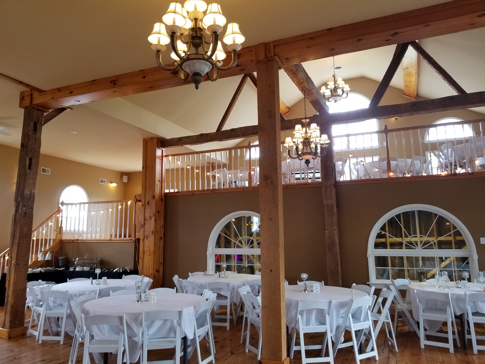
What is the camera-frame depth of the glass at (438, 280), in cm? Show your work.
Opposite edges: (437, 270), (438, 288)
Actual size across the line of sight: about 26.9 cm
Size in the image = sqrt((438 - 437)^2 + (288 - 270)^2) = 18 px
Focal length: about 360 px
Distance = focal length * actual size / size in the image = 360 * 26.9 / 18 = 538.0 cm
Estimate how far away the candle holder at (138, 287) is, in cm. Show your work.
Opposite edges: (138, 280), (138, 302)
Actual size across the line of sight: about 28.2 cm
Size in the image = 302 - 280 = 22 px
Distance = focal length * actual size / size in the image = 360 * 28.2 / 22 = 461.5 cm
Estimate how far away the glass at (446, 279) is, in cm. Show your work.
Opposite edges: (445, 270), (446, 288)
Actual size across the line of sight: about 26.8 cm
Size in the image = sqrt((446 - 445)^2 + (288 - 270)^2) = 18 px
Distance = focal length * actual size / size in the image = 360 * 26.8 / 18 = 536.0 cm
